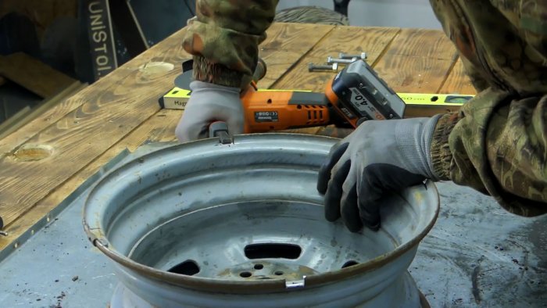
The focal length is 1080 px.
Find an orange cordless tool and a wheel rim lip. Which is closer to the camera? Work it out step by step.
Orange cordless tool: pixel (316, 107), depth ≈ 170.8 cm
Wheel rim lip: pixel (252, 284), depth ≈ 112.7 cm
Compare the depths: 112.7 < 170.8
Closer to the camera: wheel rim lip
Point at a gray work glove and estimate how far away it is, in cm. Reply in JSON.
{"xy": [375, 169], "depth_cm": 134.9}
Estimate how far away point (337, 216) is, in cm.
141.0
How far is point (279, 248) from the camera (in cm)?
147.3
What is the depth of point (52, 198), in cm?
156.6
